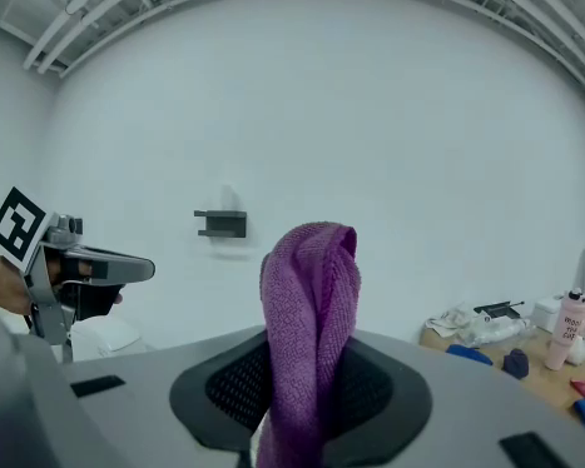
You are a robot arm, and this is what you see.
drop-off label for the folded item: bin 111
Q: What's the depth to the surface at (431, 195)?
A: From the lens, the surface at (431, 195) is about 586mm away.
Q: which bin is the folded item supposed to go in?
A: It goes in bin 111.
Q: Range to the cloth located at (308, 333)?
A: Measured from the camera, the cloth located at (308, 333) is 78mm away.
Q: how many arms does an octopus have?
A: Eight arms
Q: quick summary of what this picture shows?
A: A wrist or gripper camera view of dark gripper jaws with a purple cloth between them over a grey surface, with another gripper device at the left and a cluttered wooden table at the right.
Q: what depth is the surface at (266, 250) at
A: By my estimate, the surface at (266, 250) is 666mm from the camera.
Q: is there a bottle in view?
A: Yes, there is a bottle near the right edge.
